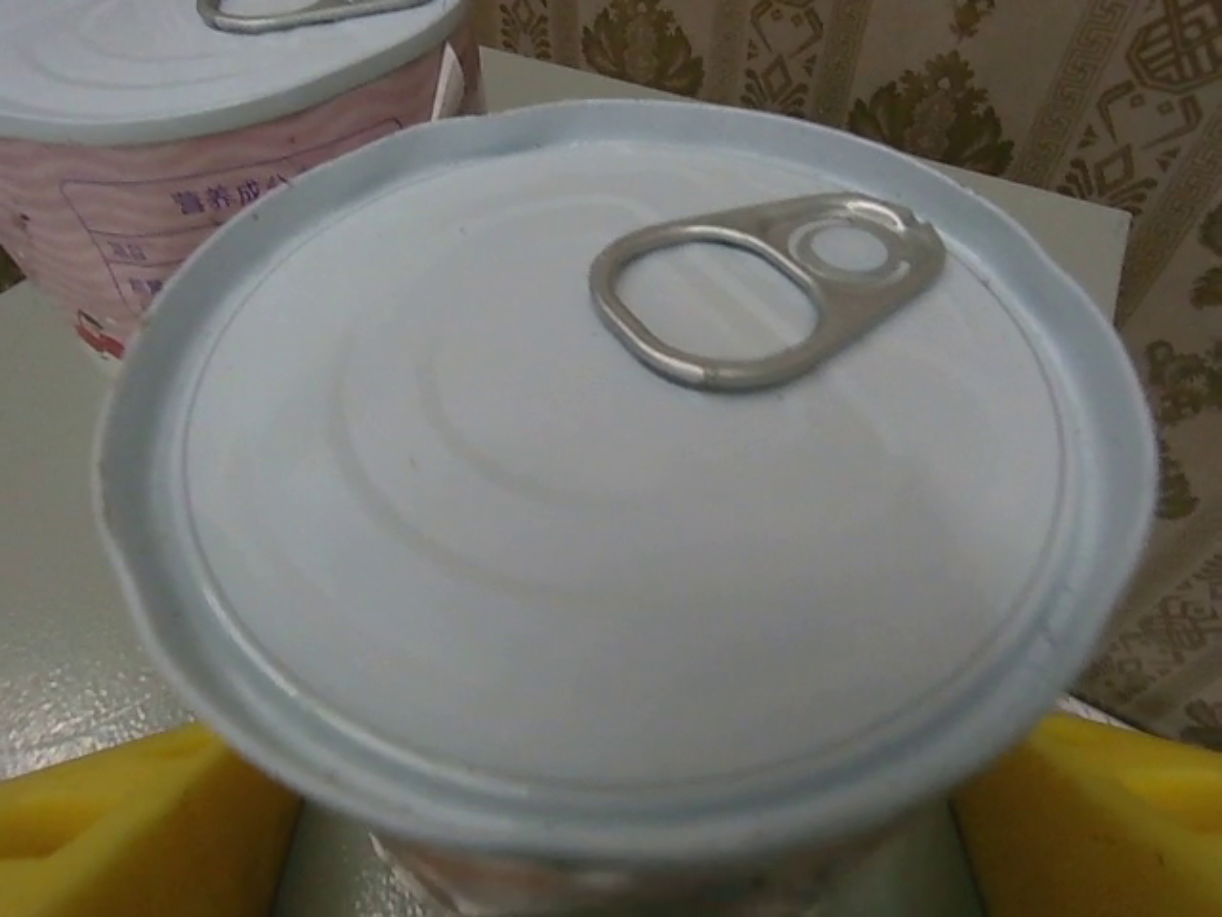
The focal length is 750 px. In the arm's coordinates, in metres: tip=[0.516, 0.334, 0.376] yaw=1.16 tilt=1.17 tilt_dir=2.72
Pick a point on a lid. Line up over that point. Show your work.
Lid: pixel (520, 593)
Going straight down, the gripper lands at: (626, 742)
Error right in the image ≈ -0.008 m
Error up in the image ≈ -0.006 m, ignoring height (the point only appears above the landing spot because of the viewpoint)
Image right, in the arm's axes = (cos(yaw), sin(yaw)) = (cos(1.16), sin(1.16)) = (0.399, 0.917)
Image up, in the arm's axes = (-sin(yaw), cos(yaw)) = (-0.917, 0.399)
Move = error right × image right + error up × image up = -0.008 × (0.399, 0.917) + (-0.006) × (-0.917, 0.399) = (0.002, -0.010) m
Goal = tip + move = (0.516, 0.334) + (0.002, -0.010) = (0.518, 0.324) m
Distance to move = √(0.002² + (-0.010)²) = 0.010 m
Already lined up (within 0.02 m)? 0.010 < 0.02, so yes
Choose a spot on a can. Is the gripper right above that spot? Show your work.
Can: pixel (149, 123)
Going straight down, the gripper lands at: (626, 742)
Error right in the image ≈ -0.051 m
Error up in the image ≈ 0.044 m
Image right, in the arm's axes = (cos(yaw), sin(yaw)) = (cos(1.16), sin(1.16)) = (0.399, 0.917)
Image up, in the arm's axes = (-sin(yaw), cos(yaw)) = (-0.917, 0.399)
Move = error right × image right + error up × image up = -0.051 × (0.399, 0.917) + 0.044 × (-0.917, 0.399) = (-0.061, -0.029) m
Goal = tip + move = (0.516, 0.334) + (-0.061, -0.029) = (0.455, 0.305) m
Distance to move = √((-0.061)² + (-0.029)²) = 0.068 m
Lined up (within 0.02 m)? 0.068 ≥ 0.02, so no
